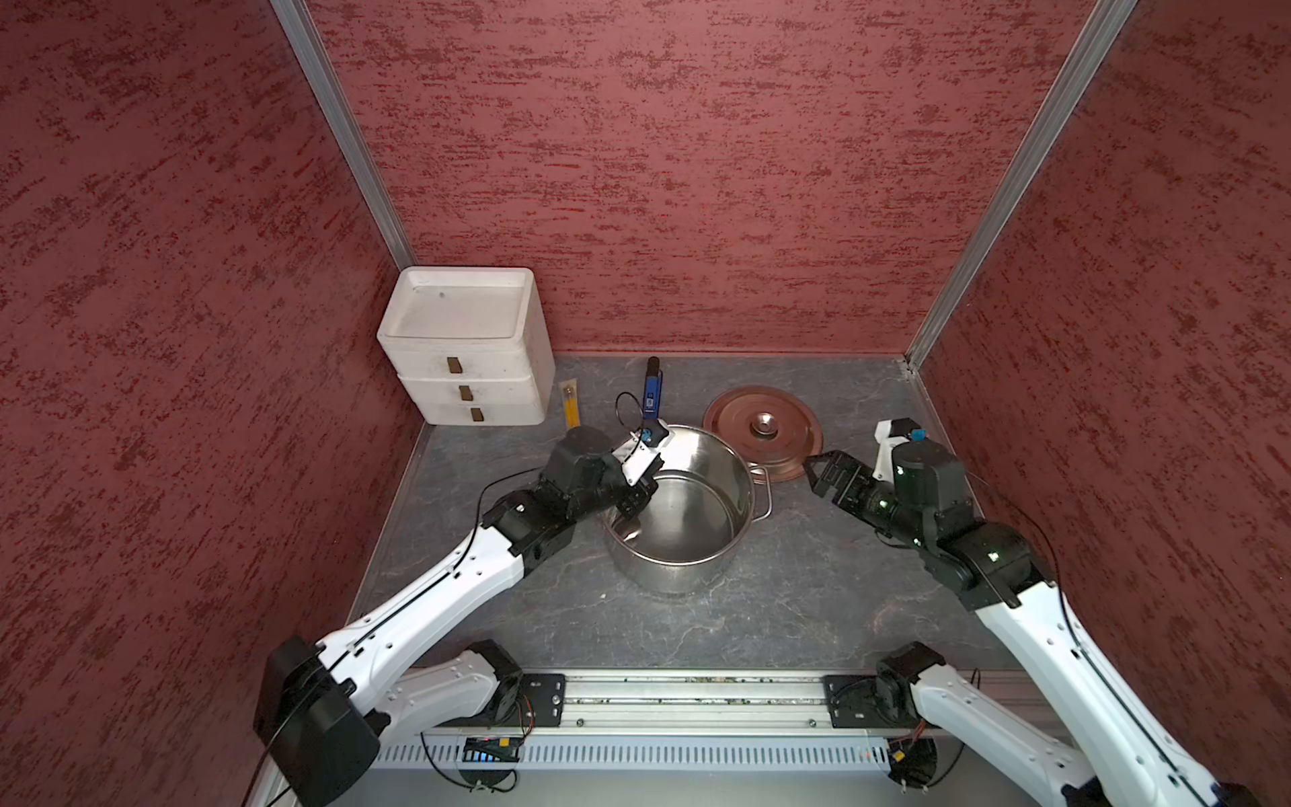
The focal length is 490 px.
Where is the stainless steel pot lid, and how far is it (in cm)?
(776, 428), 106.9 cm
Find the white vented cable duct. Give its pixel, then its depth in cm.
(421, 751), 71.0 cm
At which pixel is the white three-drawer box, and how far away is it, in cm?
(466, 345), 91.4 cm
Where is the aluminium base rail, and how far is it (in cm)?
(598, 703), 76.7 cm
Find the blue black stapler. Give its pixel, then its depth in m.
(654, 375), 1.136 m
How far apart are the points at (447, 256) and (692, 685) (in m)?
0.961
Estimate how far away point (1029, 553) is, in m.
0.476
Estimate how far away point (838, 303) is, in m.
1.149
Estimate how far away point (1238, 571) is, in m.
0.570
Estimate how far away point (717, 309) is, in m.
1.160
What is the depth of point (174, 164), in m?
0.562
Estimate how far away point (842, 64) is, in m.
0.771
